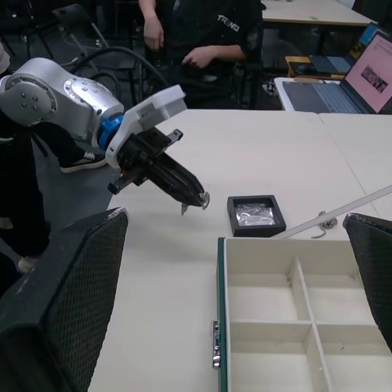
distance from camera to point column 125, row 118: 32.5 cm
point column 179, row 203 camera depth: 46.2 cm
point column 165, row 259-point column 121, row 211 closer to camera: point column 121, row 211
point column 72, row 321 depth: 6.5 cm
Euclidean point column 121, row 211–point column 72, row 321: 4.2 cm
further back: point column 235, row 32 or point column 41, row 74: point column 235, row 32
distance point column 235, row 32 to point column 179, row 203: 116.3 cm
